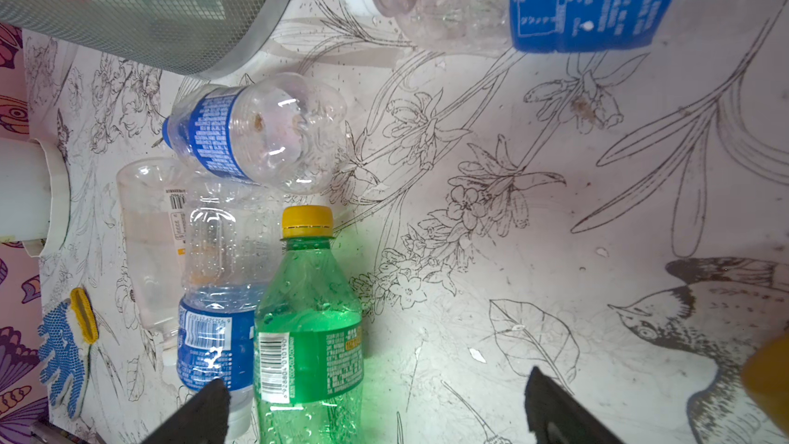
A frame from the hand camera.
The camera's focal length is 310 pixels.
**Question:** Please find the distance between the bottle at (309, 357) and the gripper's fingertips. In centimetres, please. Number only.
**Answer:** 7.5

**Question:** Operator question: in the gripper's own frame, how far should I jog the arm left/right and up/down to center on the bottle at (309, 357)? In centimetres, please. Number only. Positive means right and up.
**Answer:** -3.5, -4.2

